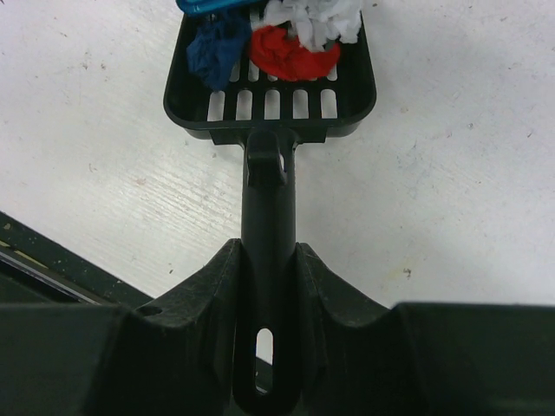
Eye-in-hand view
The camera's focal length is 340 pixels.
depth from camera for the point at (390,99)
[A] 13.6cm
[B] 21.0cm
B
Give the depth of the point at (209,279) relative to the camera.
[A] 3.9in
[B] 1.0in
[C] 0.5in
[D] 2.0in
A
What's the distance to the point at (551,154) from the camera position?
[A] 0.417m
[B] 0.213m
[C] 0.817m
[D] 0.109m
B
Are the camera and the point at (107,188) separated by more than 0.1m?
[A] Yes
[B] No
A
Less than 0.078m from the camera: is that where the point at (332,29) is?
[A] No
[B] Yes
A
